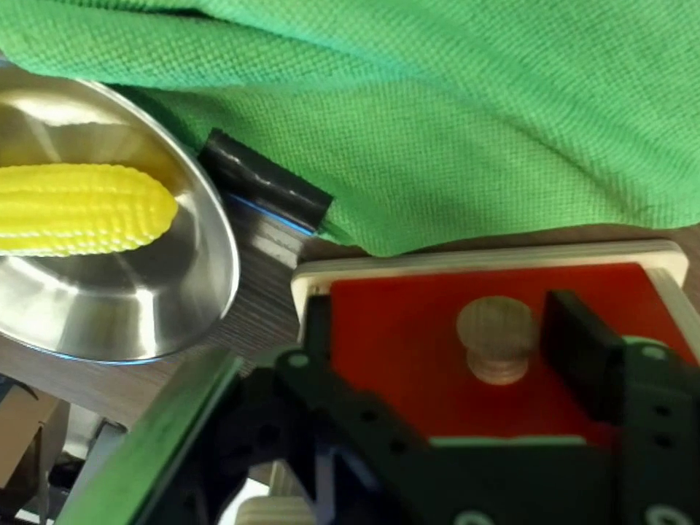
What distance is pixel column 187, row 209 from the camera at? 206 mm
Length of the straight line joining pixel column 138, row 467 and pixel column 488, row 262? 148 mm
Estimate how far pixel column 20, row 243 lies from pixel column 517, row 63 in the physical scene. 175 mm
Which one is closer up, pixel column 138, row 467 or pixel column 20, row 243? Pixel column 138, row 467
